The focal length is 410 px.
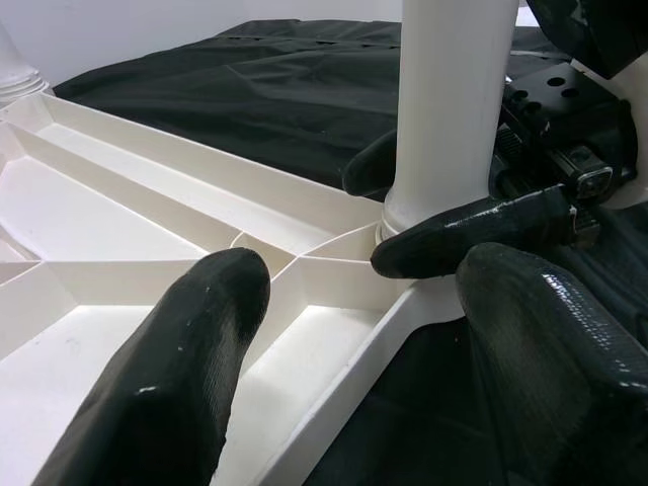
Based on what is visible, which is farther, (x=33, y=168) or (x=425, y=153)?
(x=33, y=168)

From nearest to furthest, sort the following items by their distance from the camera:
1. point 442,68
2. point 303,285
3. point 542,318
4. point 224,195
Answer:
point 542,318, point 442,68, point 303,285, point 224,195

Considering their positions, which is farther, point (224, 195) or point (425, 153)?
point (224, 195)

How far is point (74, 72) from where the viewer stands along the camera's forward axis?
1.635 feet

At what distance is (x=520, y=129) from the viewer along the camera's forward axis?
6.12 inches

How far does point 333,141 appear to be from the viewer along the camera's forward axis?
0.309m

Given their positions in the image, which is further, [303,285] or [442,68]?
[303,285]

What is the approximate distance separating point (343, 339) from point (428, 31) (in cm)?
12.2

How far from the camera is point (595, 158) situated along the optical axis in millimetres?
137

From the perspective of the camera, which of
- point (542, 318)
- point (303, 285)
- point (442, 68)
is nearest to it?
point (542, 318)

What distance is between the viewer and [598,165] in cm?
13.4

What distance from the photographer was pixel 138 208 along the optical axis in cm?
27.8

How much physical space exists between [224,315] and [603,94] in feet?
0.481

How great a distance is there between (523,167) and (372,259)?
68mm

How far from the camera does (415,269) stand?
0.480 feet

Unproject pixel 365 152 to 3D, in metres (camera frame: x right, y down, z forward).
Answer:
(0.018, -0.043, 0.195)

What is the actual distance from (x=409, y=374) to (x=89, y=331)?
150 millimetres

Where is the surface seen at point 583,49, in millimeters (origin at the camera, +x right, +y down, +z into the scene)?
(76, -58, 121)

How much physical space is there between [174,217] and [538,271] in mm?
225

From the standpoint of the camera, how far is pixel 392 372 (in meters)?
0.154

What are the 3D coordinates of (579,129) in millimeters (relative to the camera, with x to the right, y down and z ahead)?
(88, -40, 142)

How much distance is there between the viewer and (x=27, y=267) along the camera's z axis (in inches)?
7.70
